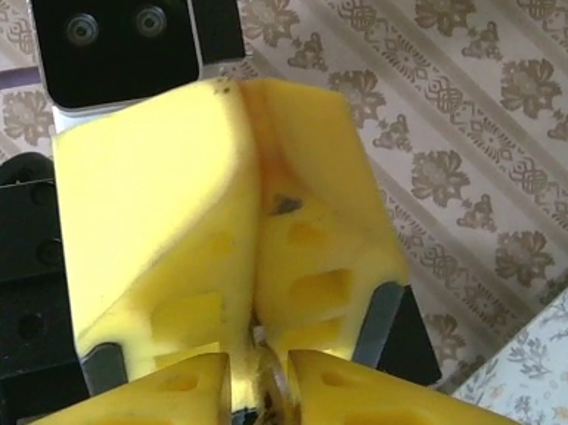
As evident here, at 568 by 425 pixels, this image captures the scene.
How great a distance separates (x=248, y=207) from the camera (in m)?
0.066

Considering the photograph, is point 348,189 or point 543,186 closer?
point 348,189

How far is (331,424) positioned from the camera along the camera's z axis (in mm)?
71

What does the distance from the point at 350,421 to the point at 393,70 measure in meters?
0.618

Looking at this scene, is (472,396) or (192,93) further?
(472,396)

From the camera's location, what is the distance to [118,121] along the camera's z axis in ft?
0.252

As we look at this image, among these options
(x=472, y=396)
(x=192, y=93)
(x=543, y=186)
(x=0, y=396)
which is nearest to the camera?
(x=192, y=93)

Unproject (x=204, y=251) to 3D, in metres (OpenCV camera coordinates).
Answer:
(-0.010, 0.005, 0.070)

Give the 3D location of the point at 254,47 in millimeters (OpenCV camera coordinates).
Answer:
(-34, -190, 650)

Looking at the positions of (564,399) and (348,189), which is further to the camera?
(564,399)

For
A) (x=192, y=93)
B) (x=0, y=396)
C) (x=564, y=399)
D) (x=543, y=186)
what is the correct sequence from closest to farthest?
(x=192, y=93) < (x=0, y=396) < (x=564, y=399) < (x=543, y=186)

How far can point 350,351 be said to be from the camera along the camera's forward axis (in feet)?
0.325

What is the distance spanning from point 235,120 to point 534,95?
664 millimetres

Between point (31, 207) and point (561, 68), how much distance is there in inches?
25.62

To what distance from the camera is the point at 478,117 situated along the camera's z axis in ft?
2.164

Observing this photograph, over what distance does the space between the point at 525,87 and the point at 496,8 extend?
0.313 ft

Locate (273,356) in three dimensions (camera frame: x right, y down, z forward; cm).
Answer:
(-0.2, 2.1, 8.9)

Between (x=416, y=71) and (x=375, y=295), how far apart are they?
1.979 ft

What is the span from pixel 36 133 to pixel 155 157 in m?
0.684

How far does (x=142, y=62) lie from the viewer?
15.0cm

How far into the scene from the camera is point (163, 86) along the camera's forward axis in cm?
15.2

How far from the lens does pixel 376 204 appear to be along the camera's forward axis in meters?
0.084

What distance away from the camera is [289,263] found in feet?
0.251
